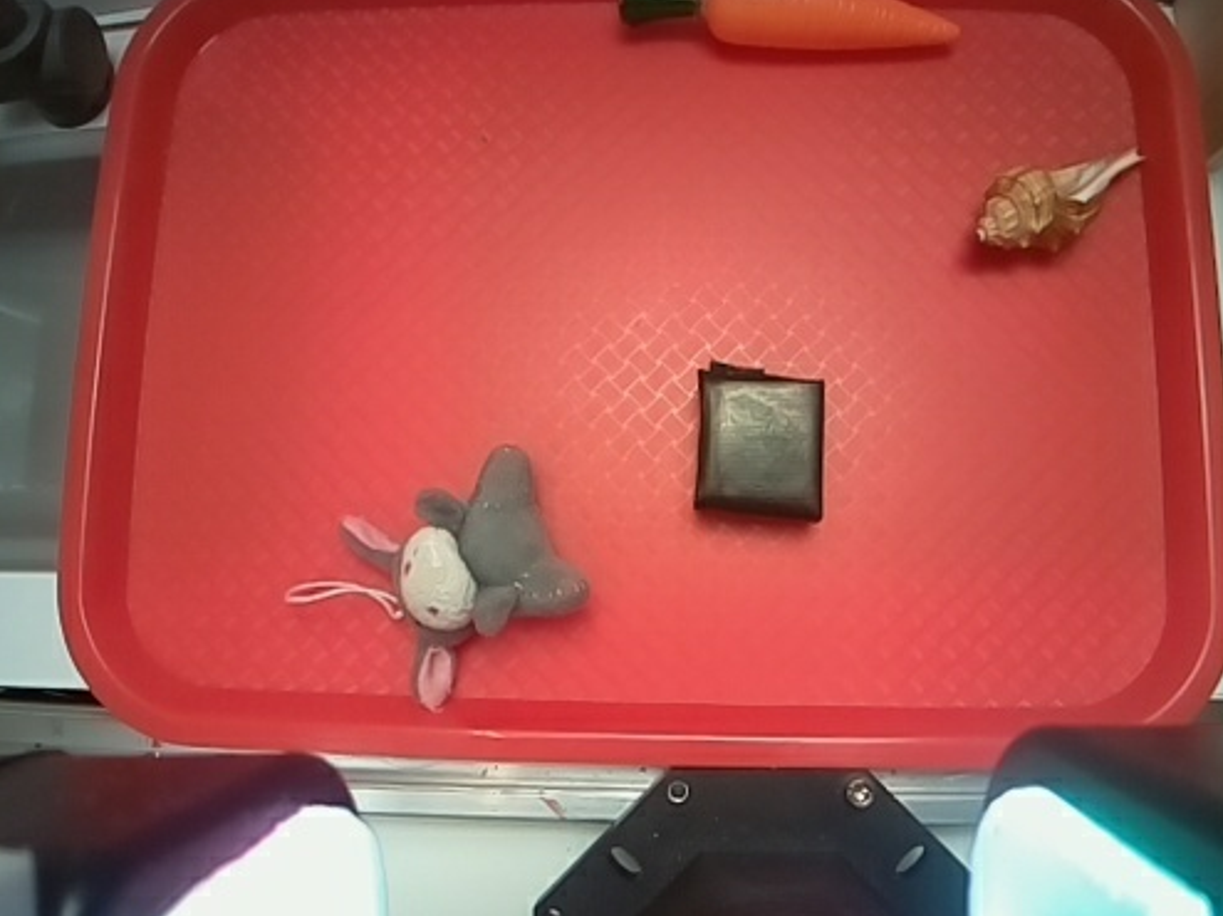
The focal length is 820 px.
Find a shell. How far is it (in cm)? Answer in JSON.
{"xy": [1036, 206], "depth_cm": 27.4}
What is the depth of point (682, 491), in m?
0.293
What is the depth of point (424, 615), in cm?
27.5
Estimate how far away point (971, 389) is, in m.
0.294
